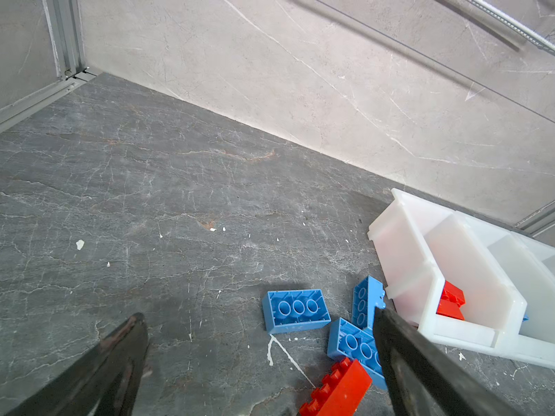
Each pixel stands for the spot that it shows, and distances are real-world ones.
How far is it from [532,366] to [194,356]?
45.3 cm

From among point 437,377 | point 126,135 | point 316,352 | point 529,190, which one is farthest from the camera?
point 529,190

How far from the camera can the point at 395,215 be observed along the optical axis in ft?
1.145

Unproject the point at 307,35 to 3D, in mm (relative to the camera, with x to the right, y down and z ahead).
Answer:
(53, -290, 408)

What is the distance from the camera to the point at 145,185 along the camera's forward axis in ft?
0.934

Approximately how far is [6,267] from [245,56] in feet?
1.416

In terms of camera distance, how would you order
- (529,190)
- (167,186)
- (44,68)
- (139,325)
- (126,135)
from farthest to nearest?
(529,190) → (44,68) → (126,135) → (167,186) → (139,325)

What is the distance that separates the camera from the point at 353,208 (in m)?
0.431

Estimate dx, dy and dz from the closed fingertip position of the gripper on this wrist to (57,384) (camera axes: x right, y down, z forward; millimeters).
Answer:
(-54, -1, -33)

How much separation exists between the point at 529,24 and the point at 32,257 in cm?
74.3

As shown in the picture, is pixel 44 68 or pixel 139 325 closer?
pixel 139 325

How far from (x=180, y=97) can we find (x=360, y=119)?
1.279 ft

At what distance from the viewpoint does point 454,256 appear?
367 mm

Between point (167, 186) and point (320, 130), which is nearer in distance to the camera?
point (167, 186)

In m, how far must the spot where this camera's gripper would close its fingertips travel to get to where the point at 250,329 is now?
0.150

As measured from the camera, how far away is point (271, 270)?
0.281 metres

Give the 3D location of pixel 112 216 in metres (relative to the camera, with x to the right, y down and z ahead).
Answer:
(-0.179, 0.008, 0.244)

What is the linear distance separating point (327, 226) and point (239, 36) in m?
0.351

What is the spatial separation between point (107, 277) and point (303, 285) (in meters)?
0.204

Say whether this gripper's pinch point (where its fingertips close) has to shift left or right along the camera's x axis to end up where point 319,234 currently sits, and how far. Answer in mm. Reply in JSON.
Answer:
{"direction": "right", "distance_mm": 67}

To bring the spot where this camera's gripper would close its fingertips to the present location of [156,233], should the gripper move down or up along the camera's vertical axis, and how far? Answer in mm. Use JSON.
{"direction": "up", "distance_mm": 21}

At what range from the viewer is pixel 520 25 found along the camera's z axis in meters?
0.385

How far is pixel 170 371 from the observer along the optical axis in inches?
7.31

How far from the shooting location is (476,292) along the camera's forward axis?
0.330 m

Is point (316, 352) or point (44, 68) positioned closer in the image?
point (316, 352)

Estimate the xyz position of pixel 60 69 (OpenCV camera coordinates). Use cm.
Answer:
(-41.0, -24.4, 40.5)

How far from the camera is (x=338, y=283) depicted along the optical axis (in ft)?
1.014
